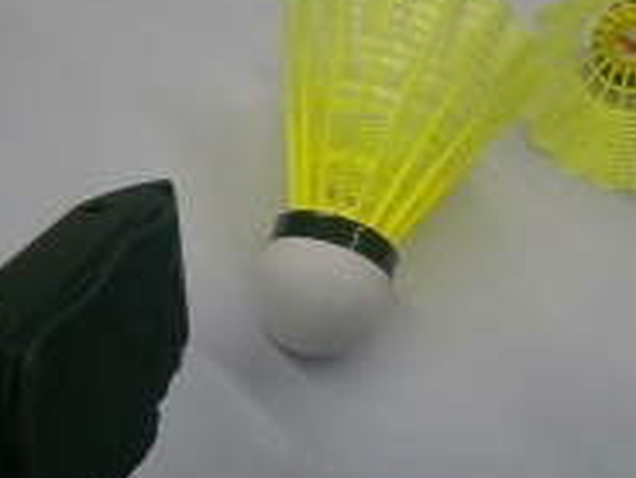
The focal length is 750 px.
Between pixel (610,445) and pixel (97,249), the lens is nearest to pixel (97,249).
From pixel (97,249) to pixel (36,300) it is 1.1 centimetres.
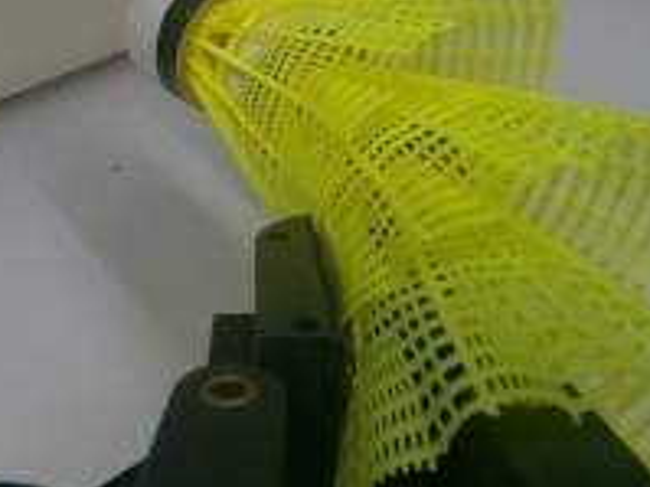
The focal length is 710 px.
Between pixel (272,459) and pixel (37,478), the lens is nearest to pixel (272,459).
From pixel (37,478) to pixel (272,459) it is 9.3 centimetres.
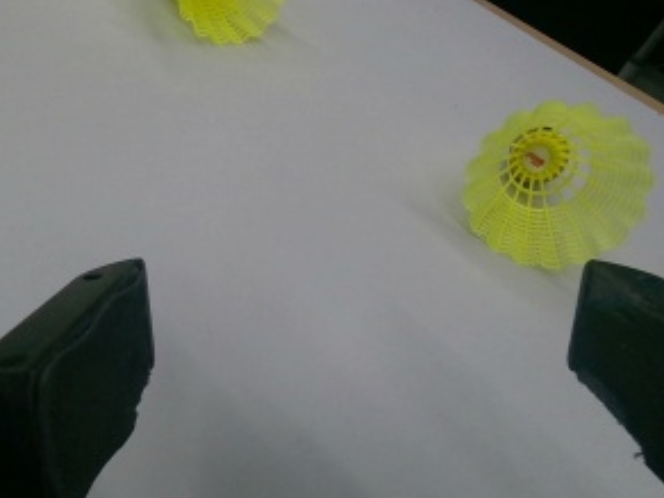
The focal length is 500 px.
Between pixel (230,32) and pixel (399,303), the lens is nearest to pixel (399,303).
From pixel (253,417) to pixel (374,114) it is 17.2 centimetres.
